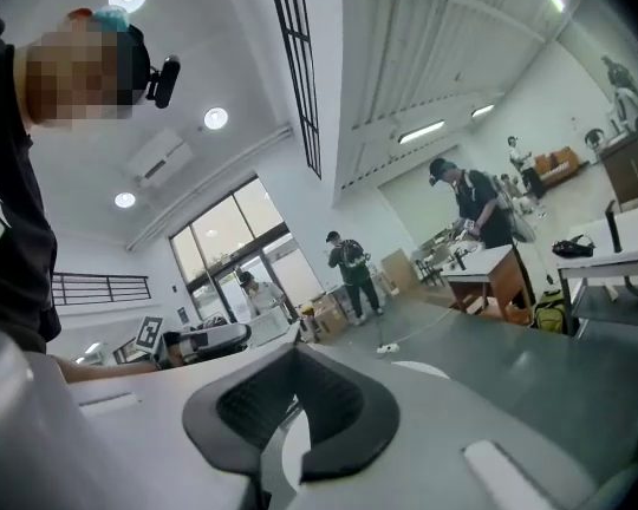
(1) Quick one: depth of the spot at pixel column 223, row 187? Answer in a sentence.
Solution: The camera is separated from the spot at pixel column 223, row 187 by 4.07 m.
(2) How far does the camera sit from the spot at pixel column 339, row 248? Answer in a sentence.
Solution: The distance from the camera to the spot at pixel column 339, row 248 is 3.01 m.
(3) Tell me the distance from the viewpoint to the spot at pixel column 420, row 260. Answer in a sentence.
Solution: The range from the camera to the spot at pixel column 420, row 260 is 3.59 m.
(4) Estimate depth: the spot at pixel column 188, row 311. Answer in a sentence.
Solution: By my estimate, the spot at pixel column 188, row 311 is 3.71 m from the camera.
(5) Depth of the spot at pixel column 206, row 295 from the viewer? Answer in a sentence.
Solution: The z-distance from the camera to the spot at pixel column 206, row 295 is 4.01 m.
